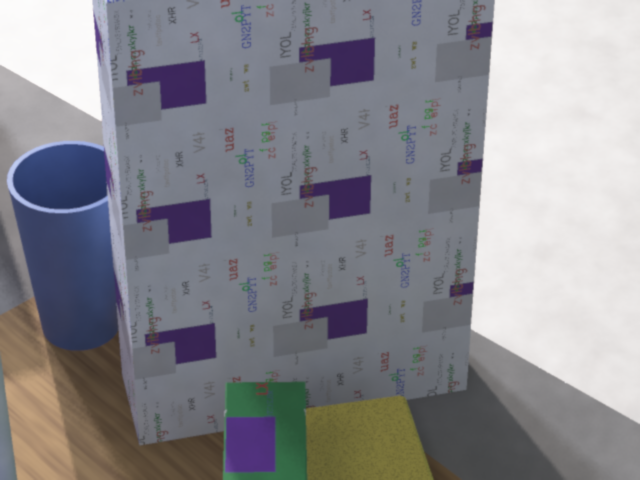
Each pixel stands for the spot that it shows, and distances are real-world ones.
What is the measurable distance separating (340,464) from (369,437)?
0.026 meters

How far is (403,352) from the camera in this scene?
1104mm

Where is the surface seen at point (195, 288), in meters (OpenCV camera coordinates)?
(-0.066, 0.026, 1.036)

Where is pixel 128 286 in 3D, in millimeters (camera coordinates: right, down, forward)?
(-101, 24, 1024)

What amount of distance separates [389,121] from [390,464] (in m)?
0.184

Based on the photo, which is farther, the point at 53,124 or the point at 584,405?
the point at 53,124

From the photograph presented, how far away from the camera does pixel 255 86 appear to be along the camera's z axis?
0.963 meters

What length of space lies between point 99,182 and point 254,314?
0.145 m

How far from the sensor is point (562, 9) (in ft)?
9.157

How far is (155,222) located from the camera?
1.001 meters

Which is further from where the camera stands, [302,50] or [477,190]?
[477,190]

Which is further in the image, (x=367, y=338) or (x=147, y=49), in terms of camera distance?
(x=367, y=338)

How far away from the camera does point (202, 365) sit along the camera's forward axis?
1.072 metres

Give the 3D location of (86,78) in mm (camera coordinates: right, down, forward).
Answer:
(-318, -220, 2652)

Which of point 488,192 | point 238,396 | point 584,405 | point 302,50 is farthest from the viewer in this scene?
point 488,192

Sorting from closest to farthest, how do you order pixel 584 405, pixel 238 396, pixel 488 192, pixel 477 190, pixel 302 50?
pixel 238 396
pixel 302 50
pixel 477 190
pixel 584 405
pixel 488 192

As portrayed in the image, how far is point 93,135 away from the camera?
52.26 inches

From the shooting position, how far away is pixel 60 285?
1.122 meters

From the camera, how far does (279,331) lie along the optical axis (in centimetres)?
107.0

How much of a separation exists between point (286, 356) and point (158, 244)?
4.55 inches

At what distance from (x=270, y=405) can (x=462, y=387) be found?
26.1 cm

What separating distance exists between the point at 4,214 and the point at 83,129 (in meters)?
0.102

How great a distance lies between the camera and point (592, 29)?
275.1cm
